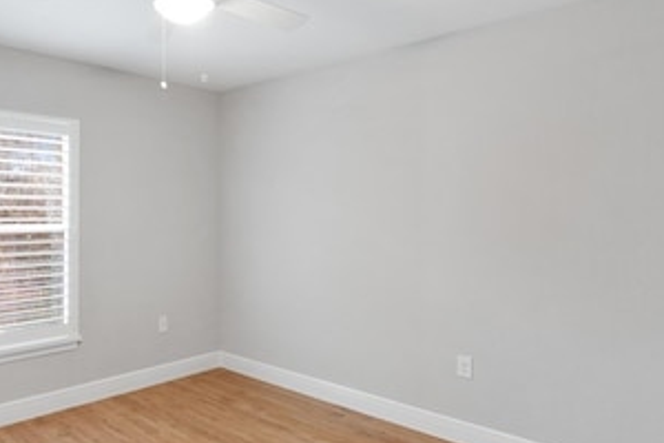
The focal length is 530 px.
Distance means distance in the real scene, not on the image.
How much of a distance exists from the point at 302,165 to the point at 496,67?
148 centimetres

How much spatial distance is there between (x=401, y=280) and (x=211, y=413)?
5.21 ft

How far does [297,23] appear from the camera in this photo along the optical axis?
2442 millimetres

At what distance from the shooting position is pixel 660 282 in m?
3.03

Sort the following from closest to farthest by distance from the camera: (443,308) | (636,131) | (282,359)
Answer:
(636,131), (443,308), (282,359)

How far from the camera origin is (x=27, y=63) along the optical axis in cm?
319

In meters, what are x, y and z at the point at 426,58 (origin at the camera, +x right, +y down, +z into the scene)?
(0.53, -1.03, 3.67)

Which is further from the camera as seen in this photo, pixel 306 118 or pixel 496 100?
pixel 306 118

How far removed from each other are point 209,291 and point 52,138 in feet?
6.41

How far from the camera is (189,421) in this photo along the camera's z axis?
11.3ft

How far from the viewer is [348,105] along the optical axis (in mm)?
4009

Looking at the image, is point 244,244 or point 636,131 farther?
point 244,244

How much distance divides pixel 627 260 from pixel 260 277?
2470mm

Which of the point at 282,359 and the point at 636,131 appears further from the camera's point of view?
the point at 282,359

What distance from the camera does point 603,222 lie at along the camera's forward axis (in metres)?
3.16

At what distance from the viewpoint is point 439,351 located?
3.65m

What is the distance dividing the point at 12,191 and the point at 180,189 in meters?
1.47

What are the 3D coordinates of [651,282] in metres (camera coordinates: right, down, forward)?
(1.43, 0.29, 3.05)

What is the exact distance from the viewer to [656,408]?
3.05 metres

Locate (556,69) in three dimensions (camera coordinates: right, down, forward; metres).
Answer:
(1.11, -0.81, 3.26)

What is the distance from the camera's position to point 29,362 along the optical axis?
10.6ft

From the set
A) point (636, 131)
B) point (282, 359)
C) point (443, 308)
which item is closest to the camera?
point (636, 131)

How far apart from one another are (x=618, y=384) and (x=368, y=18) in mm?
2279
